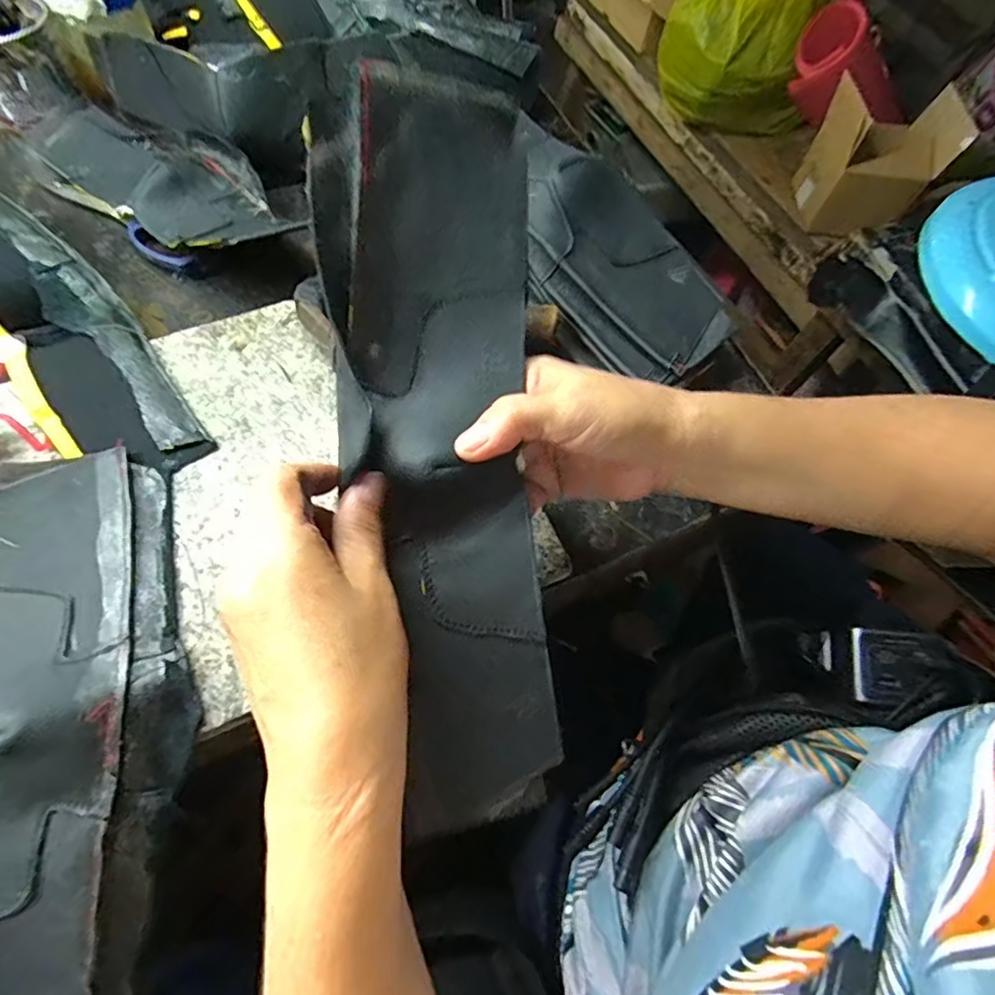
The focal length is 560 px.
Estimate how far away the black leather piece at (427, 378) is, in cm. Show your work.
Endpoints: (408, 68), (452, 835)
Real size ≈ 35.3 cm
Apparent size = sqrt((452 - 408)^2 + (835 - 68)^2) = 768 px
Depth = focal length * real size / apparent size = 560 * 35.3 / 768 = 25.7 cm
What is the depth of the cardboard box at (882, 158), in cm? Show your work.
Endpoints: (810, 144), (971, 144)
Real size ≈ 24.2 cm
Apparent size = 971 - 810 = 161 px
Depth = focal length * real size / apparent size = 560 * 24.2 / 161 = 84.2 cm
